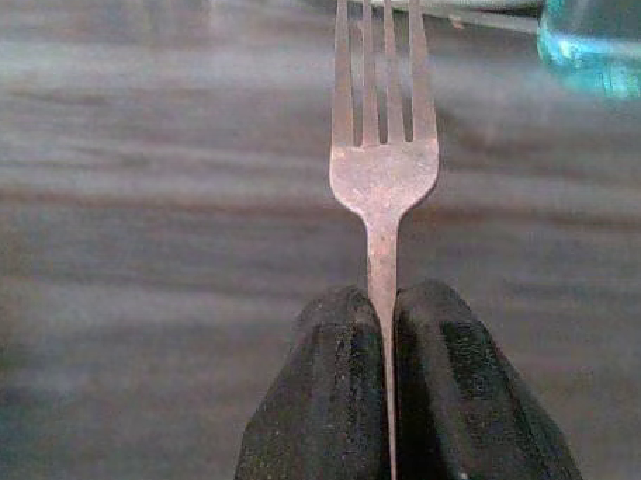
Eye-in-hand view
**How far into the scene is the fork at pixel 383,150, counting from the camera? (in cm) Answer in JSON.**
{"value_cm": 12.7}

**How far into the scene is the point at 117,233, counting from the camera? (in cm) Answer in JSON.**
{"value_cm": 17.9}

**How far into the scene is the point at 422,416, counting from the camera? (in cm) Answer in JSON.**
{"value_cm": 6.7}

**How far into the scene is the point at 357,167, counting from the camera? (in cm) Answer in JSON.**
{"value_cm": 12.6}

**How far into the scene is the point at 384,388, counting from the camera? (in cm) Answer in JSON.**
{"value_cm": 7.1}

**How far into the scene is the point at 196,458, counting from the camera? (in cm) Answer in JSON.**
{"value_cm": 12.3}

